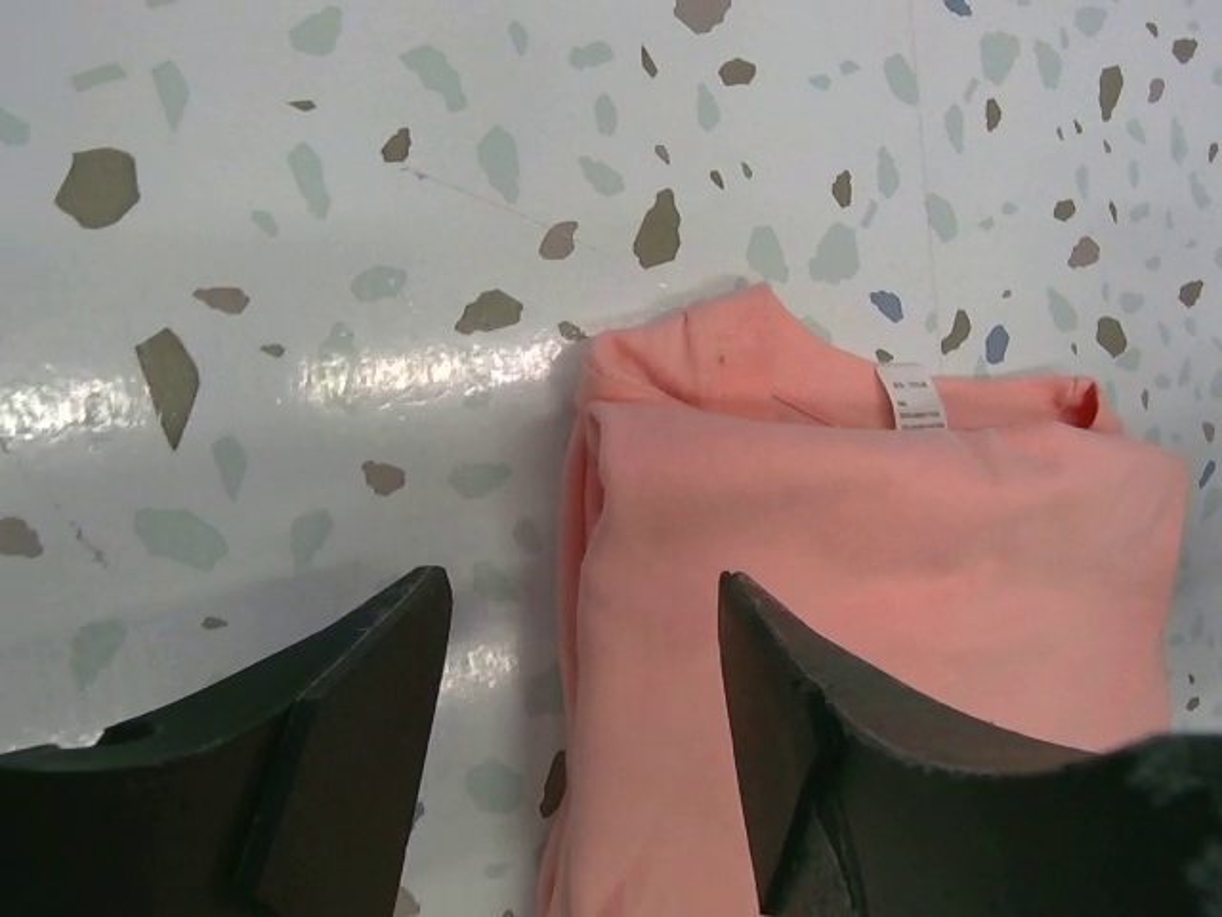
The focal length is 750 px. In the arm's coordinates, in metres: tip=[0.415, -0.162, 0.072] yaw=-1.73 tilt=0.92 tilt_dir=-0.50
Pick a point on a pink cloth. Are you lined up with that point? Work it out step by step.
Pink cloth: pixel (990, 558)
Going straight down, the gripper lands at: (501, 554)
Error right in the image ≈ 0.146 m
Error up in the image ≈ -0.004 m
Image right, in the arm's axes = (cos(yaw), sin(yaw)) = (cos(-1.73), sin(-1.73)) = (-0.159, -0.987)
Image up, in the arm's axes = (-sin(yaw), cos(yaw)) = (0.987, -0.159)
Move = error right × image right + error up × image up = 0.146 × (-0.159, -0.987) + (-0.004) × (0.987, -0.159) = (-0.027, -0.143) m
Goal = tip + move = (0.415, -0.162) + (-0.027, -0.143) = (0.388, -0.305) m
Length of the move = √((-0.027)² + (-0.143)²) = 0.146 m
Lined up (within 0.02 m)? 0.146 ≥ 0.02, so no
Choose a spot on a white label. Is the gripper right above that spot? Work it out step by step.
White label: pixel (919, 409)
Going straight down, the gripper lands at: (501, 554)
Error right in the image ≈ 0.145 m
Error up in the image ≈ 0.045 m
Image right, in the arm's axes = (cos(yaw), sin(yaw)) = (cos(-1.73), sin(-1.73)) = (-0.159, -0.987)
Image up, in the arm's axes = (-sin(yaw), cos(yaw)) = (0.987, -0.159)
Move = error right × image right + error up × image up = 0.145 × (-0.159, -0.987) + 0.045 × (0.987, -0.159) = (0.021, -0.150) m
Goal = tip + move = (0.415, -0.162) + (0.021, -0.150) = (0.436, -0.312) m
Length of the move = √(0.021² + (-0.150)²) = 0.151 m
Lined up (within 0.02 m)? 0.151 ≥ 0.02, so no
